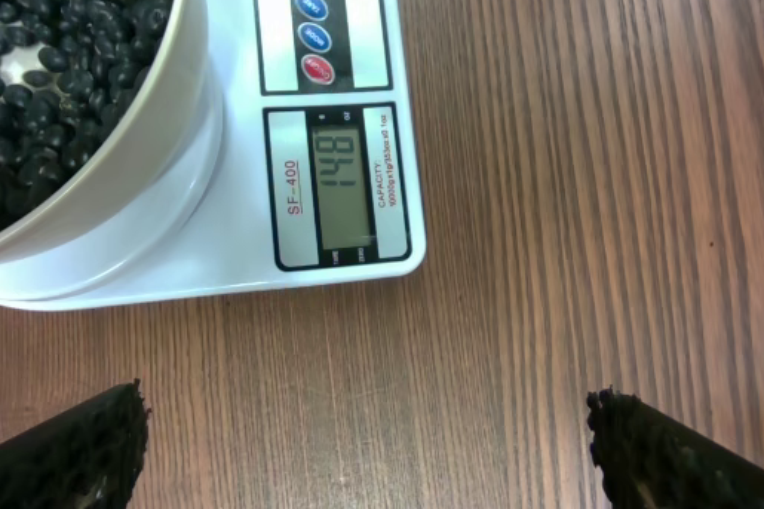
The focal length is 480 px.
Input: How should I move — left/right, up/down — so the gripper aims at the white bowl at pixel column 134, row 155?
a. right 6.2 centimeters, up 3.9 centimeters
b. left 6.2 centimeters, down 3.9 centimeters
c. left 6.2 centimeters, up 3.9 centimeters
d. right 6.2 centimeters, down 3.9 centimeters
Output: c. left 6.2 centimeters, up 3.9 centimeters
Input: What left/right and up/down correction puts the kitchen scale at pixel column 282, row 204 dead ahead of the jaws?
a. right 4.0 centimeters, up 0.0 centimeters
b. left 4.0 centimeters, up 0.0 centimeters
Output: b. left 4.0 centimeters, up 0.0 centimeters
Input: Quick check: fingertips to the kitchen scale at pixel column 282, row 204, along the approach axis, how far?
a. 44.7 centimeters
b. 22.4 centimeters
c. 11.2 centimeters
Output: c. 11.2 centimeters
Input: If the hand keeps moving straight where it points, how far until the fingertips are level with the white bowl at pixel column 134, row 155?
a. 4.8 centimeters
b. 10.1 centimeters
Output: a. 4.8 centimeters
